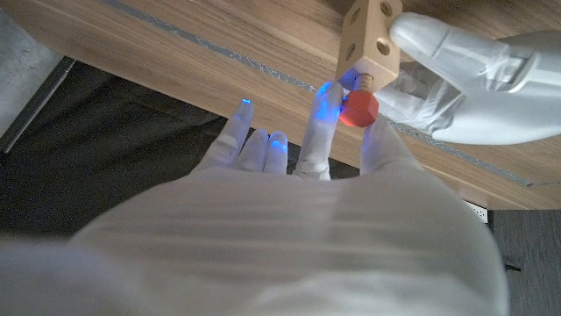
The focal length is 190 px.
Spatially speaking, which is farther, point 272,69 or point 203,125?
point 203,125

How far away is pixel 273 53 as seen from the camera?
322 mm

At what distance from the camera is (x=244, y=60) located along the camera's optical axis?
353 mm

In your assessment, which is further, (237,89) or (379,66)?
(237,89)

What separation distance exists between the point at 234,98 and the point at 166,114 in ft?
0.717

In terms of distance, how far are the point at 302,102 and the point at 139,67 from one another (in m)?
0.389

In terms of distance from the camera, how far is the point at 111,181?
0.483 meters

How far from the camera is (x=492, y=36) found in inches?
8.81

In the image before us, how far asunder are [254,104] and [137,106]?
33.1 cm

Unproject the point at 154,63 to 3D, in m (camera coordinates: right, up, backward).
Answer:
(-0.285, 0.205, -0.429)

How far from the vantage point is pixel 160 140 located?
0.531 metres

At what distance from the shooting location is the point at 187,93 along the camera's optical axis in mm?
509

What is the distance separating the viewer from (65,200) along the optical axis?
1.489 ft

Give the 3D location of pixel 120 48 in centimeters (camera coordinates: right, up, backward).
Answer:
(-34.5, 22.6, -41.1)

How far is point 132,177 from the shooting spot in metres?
0.496

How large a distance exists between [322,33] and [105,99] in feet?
1.897

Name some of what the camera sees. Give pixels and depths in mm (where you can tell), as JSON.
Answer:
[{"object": "screw", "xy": [358, 108]}, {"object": "wooden block", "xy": [370, 38], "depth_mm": 145}]

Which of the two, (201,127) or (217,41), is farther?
(201,127)
